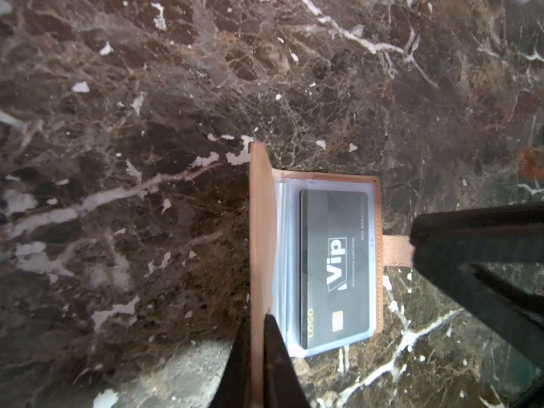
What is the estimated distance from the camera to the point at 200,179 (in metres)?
0.118

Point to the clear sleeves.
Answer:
(286,247)

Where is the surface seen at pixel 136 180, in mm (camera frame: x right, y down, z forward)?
(-64, -10, 104)

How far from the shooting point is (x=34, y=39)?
87mm

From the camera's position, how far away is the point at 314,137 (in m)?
0.153

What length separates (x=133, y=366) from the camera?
0.103 meters

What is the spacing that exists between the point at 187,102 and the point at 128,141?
0.034 meters

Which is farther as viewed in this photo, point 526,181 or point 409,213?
point 526,181

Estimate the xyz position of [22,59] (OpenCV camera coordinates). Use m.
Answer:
(-0.102, -0.055, 0.085)

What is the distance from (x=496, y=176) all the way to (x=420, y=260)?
0.841 ft

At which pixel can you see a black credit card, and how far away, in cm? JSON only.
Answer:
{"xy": [335, 264], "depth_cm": 14.5}

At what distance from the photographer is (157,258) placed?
108mm

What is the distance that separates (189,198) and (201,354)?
0.247ft

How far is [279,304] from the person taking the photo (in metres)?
0.132

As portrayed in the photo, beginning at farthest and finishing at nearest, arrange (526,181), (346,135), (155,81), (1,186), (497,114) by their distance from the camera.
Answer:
(526,181) → (497,114) → (346,135) → (155,81) → (1,186)

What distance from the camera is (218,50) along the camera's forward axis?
123 mm

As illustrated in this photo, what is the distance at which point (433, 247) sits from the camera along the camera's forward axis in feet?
0.313

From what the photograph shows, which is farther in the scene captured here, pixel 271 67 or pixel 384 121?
pixel 384 121

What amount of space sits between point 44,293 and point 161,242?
0.047m
